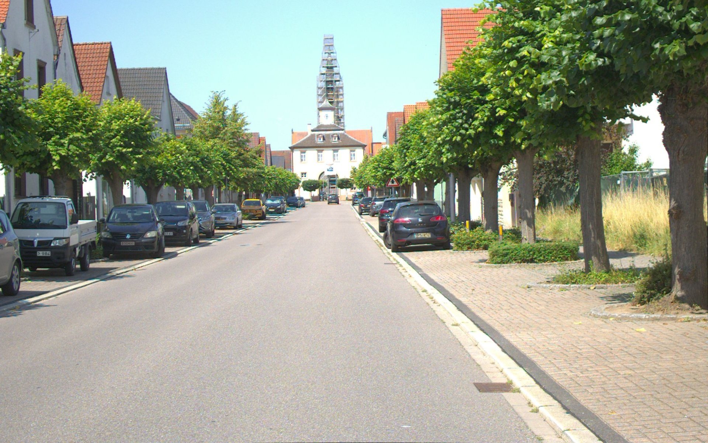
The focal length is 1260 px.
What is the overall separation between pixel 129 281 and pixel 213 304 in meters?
7.64

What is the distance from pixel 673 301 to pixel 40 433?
851 cm

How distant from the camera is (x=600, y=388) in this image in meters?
9.75

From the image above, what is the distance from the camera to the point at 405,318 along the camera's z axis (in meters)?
16.2

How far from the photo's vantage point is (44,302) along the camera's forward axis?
21140 mm

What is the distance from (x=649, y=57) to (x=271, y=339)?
501 centimetres

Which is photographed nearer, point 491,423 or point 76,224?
point 491,423

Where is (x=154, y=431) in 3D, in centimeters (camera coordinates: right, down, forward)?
(-131, 141, 838)

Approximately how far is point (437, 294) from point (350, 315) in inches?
152

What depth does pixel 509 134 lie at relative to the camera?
26.3 meters

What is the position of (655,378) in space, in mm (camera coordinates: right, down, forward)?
(2456, 1299, 10231)

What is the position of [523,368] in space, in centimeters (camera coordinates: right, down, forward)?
(154, 134, 1130)

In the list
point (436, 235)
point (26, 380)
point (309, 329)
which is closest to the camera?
point (26, 380)

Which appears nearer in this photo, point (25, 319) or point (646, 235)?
point (25, 319)

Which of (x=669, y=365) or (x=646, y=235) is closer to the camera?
(x=669, y=365)

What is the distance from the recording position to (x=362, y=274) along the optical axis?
2603 cm

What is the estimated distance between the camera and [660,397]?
936 cm

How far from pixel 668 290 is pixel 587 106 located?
2.58 metres

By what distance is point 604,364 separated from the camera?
36.6 feet

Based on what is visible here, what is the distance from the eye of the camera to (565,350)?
12251 mm

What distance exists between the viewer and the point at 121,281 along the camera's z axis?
25811 mm

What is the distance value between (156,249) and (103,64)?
2491 cm

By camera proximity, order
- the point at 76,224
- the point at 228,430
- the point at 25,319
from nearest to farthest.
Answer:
the point at 228,430, the point at 25,319, the point at 76,224
